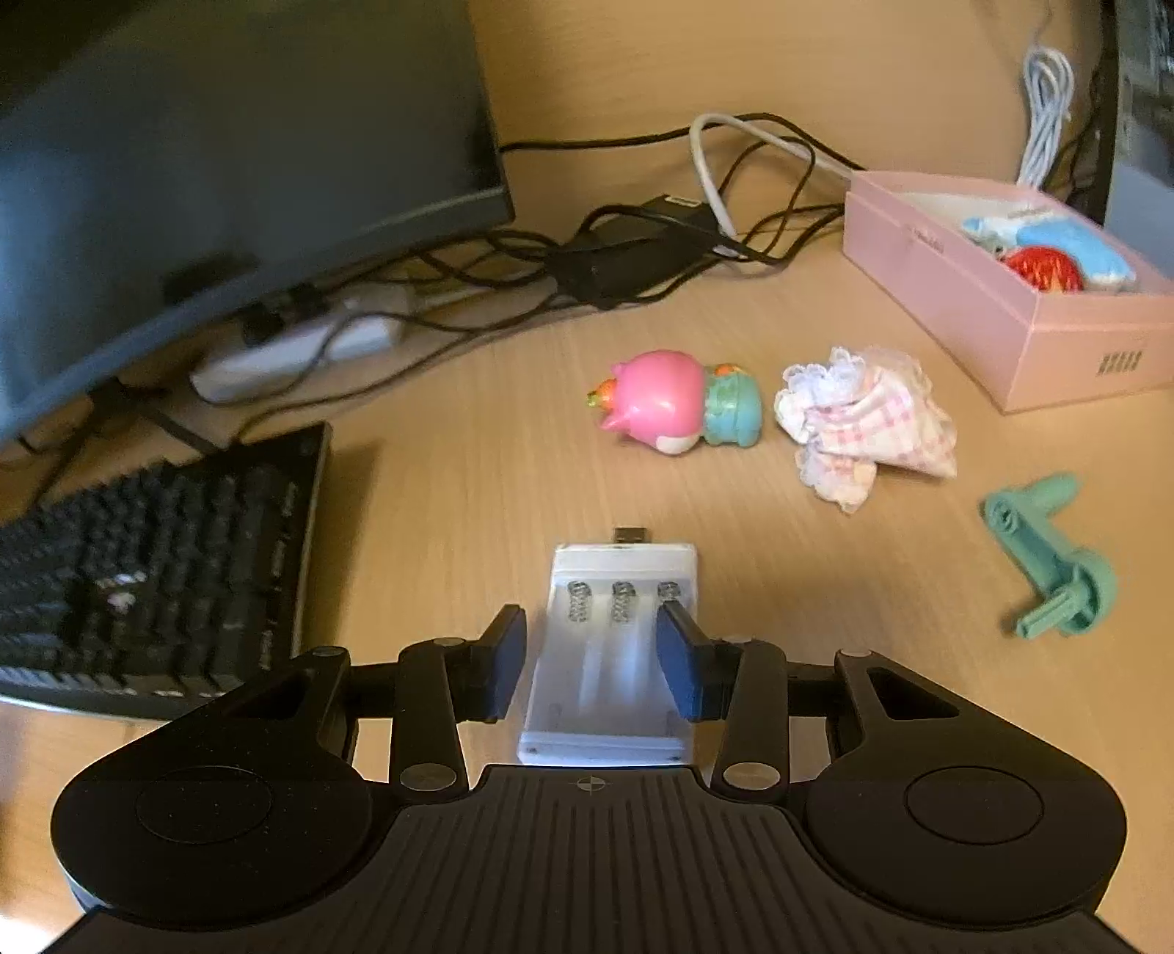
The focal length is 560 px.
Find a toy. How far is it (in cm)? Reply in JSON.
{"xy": [670, 402], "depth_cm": 21.1}
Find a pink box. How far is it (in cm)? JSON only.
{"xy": [1037, 349], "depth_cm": 18.8}
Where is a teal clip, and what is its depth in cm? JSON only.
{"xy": [1054, 564], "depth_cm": 14.8}
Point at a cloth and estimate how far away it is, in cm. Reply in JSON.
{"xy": [858, 412], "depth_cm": 18.6}
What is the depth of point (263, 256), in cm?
21.8
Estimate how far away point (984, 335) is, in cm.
21.9
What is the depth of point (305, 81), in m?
0.169
